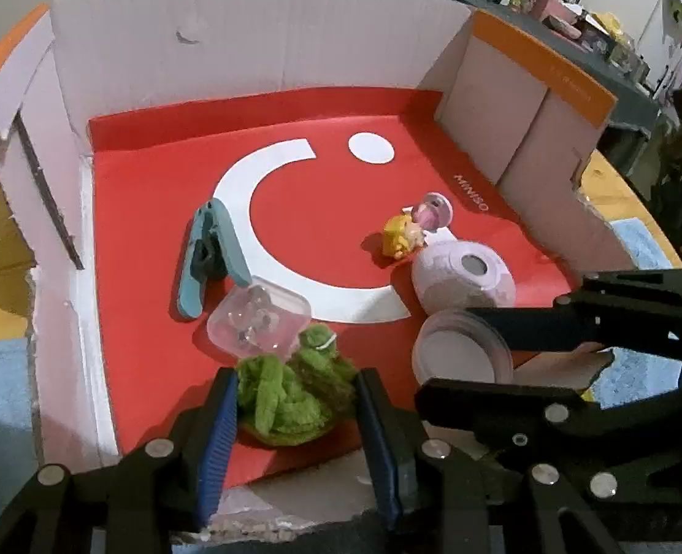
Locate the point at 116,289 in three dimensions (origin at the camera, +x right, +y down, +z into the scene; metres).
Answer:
(-0.101, 0.005, 0.149)

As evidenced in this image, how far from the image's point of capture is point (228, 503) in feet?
0.349

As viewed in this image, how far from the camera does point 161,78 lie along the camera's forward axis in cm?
18.0

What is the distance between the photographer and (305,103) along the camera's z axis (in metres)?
0.239

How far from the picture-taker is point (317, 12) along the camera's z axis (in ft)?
0.624

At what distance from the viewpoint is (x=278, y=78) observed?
21.7 cm

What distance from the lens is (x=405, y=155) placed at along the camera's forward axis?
0.255 m

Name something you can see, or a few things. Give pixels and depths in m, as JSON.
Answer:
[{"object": "box", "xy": [234, 41], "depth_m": 0.184}]

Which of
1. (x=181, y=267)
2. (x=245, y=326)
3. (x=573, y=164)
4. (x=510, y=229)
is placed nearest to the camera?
(x=245, y=326)

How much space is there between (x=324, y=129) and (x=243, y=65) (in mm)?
75

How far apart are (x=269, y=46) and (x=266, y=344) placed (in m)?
0.178

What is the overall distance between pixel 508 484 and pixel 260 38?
0.240 metres

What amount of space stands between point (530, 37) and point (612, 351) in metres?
0.196

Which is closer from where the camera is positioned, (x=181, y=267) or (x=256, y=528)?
(x=256, y=528)

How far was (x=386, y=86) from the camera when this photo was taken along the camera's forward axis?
0.254 meters

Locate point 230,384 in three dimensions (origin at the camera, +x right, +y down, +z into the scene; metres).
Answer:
(-0.031, 0.031, 0.102)

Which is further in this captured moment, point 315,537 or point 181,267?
point 181,267

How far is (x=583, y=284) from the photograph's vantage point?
14.6 centimetres
